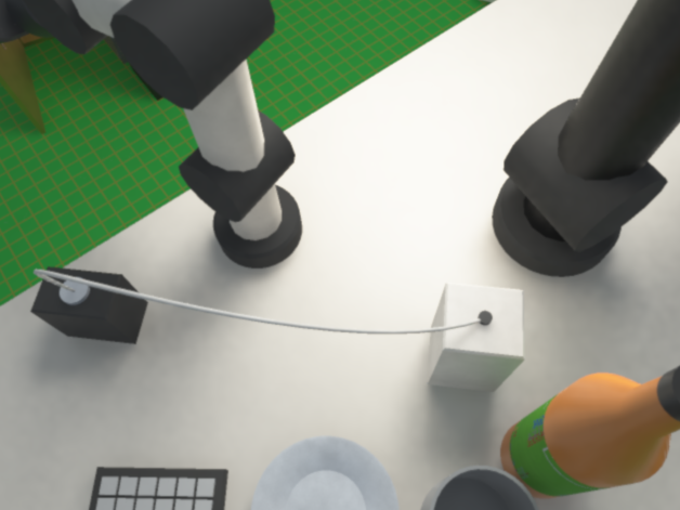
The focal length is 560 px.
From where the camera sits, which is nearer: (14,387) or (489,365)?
(489,365)

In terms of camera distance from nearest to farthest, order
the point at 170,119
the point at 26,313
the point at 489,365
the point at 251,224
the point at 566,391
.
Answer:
the point at 566,391 → the point at 489,365 → the point at 251,224 → the point at 26,313 → the point at 170,119

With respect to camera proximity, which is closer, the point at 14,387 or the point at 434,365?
the point at 434,365

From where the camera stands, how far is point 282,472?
553 mm

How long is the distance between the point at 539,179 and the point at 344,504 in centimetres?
37.3

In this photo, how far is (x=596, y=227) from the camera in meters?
0.540

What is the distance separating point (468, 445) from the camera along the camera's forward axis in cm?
57.1

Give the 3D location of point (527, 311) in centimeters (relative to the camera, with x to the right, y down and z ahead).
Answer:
(21.0, 6.3, 63.1)

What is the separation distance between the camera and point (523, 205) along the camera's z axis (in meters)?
0.651

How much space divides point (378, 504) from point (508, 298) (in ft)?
0.763

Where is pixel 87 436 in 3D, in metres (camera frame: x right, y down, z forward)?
(-0.263, 0.189, 0.587)

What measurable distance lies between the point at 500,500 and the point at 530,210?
30.4 cm

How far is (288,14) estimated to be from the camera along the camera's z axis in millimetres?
1974

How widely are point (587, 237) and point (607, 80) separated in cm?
15.9

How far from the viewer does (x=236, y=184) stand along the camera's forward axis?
0.521 metres

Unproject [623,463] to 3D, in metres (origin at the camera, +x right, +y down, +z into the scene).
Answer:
(0.183, 0.135, 0.365)

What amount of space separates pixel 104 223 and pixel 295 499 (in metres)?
1.290

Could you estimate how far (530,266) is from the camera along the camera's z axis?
0.643 metres

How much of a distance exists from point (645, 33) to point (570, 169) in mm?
148

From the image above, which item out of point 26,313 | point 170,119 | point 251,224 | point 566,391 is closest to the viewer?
point 566,391

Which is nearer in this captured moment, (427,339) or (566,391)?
(566,391)

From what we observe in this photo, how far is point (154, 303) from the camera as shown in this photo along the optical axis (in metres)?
0.651

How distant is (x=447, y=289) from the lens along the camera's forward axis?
0.508m
